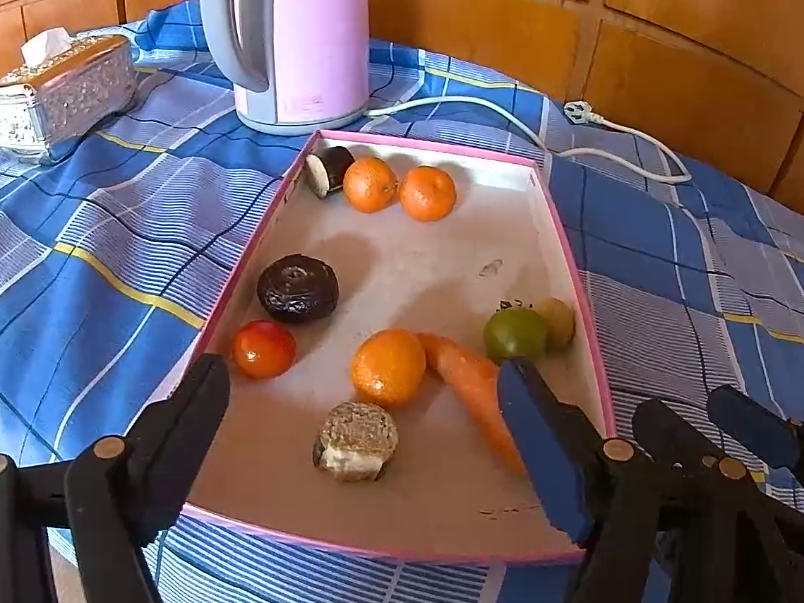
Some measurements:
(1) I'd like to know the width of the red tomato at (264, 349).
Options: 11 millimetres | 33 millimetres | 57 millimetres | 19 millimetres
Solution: 33 millimetres
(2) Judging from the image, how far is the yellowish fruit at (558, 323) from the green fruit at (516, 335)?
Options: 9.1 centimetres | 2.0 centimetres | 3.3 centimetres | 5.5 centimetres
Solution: 3.3 centimetres
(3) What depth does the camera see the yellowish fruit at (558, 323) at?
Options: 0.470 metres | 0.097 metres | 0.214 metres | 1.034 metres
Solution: 0.214 metres
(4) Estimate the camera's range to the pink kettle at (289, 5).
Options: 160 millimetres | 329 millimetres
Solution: 329 millimetres
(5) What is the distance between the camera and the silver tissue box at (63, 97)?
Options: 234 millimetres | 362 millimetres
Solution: 362 millimetres
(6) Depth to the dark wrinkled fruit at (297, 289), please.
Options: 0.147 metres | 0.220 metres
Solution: 0.220 metres
